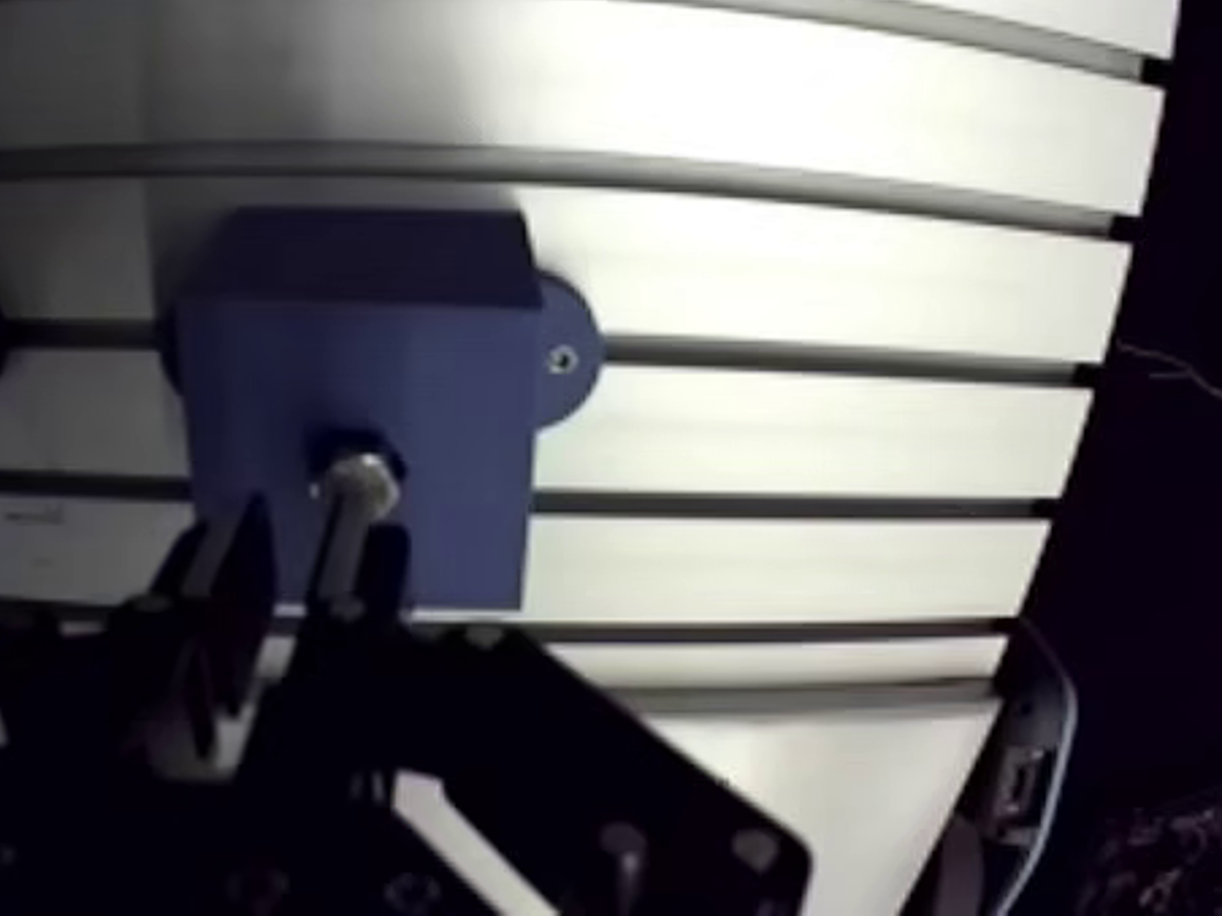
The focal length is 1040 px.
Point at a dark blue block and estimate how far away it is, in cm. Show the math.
Position in the image: (356, 313)
Edge pixels: (186, 405), (536, 410)
Span in the image = sqrt((536 - 186)^2 + (410 - 405)^2) = 350 px
True span: about 7.3 cm
Depth = focal length * true span / span in the image = 1040 * 7.3 / 350 = 21.7 cm
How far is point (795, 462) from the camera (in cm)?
30.4
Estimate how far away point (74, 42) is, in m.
0.239
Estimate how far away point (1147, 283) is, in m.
1.306
